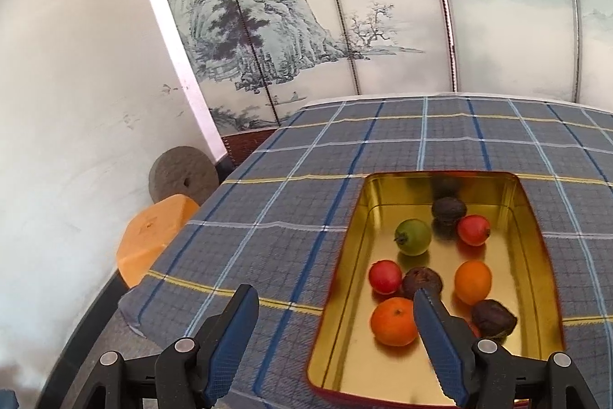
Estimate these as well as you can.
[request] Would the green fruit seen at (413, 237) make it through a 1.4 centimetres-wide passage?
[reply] No
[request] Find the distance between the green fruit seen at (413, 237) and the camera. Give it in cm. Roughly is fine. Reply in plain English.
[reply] The green fruit seen at (413, 237) lies at roughly 25 centimetres from the camera.
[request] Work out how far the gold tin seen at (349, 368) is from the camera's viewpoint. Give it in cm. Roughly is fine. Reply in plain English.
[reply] The distance from the camera to the gold tin seen at (349, 368) is 20 centimetres.
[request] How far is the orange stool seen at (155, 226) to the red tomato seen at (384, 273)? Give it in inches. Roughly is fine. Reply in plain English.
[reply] distance from the orange stool seen at (155, 226) to the red tomato seen at (384, 273) is roughly 31 inches
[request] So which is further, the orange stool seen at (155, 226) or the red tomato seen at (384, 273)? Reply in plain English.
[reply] Seen from the camera, of the orange stool seen at (155, 226) and the red tomato seen at (384, 273) the further one is the orange stool.
